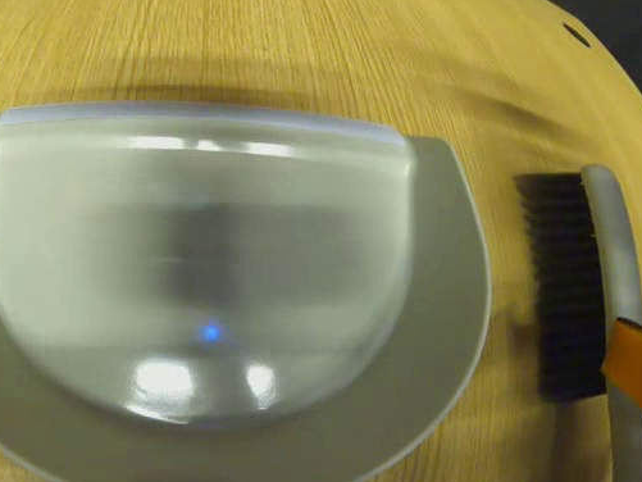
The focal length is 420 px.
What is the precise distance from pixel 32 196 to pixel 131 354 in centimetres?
7.5

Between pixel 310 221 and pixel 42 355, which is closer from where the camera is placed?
pixel 42 355

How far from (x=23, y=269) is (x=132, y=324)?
4.6cm

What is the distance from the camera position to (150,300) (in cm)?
12.6

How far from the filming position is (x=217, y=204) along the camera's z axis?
141mm

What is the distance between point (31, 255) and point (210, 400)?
85 millimetres

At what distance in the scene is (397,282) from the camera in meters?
0.157

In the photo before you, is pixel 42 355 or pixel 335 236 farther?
pixel 335 236

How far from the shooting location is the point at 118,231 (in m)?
0.128

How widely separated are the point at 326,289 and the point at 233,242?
3.8cm

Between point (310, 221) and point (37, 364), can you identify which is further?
point (310, 221)

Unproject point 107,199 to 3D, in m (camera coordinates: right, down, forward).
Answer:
(-0.073, -0.019, 0.128)

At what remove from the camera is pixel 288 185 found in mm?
151

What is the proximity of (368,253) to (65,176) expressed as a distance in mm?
116

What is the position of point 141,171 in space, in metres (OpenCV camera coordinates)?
(-0.062, -0.030, 0.134)

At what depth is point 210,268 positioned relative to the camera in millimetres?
136

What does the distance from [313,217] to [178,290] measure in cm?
5.7

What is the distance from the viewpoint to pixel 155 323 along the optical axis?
0.408ft

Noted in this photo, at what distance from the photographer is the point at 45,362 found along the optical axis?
107 mm

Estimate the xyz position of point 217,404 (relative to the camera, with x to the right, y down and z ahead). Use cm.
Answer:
(-3.3, 6.2, 12.3)

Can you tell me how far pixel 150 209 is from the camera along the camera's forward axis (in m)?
0.133
